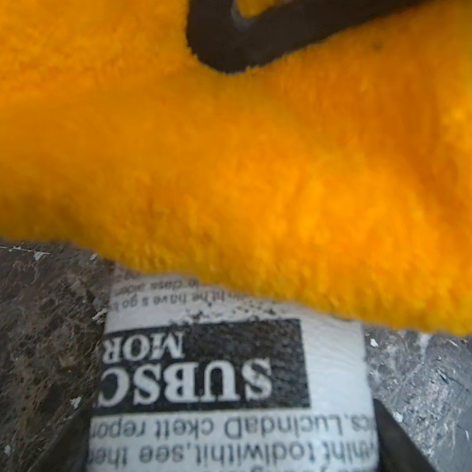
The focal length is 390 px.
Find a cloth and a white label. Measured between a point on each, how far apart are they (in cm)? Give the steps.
Cloth: at (305, 179), depth ≈ 7.3 cm
White label: at (232, 429), depth ≈ 6.9 cm
Difference across the image ≈ 4.4 cm
Depth difference = 7.3 - 6.9 = 0.4 cm
Total distance = sqrt(difference across the image^2 + depth difference^2) = sqrt(4.4^2 + 0.4^2) = 4.4 cm
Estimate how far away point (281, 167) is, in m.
0.071
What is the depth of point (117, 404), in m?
0.074
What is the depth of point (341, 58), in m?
0.084
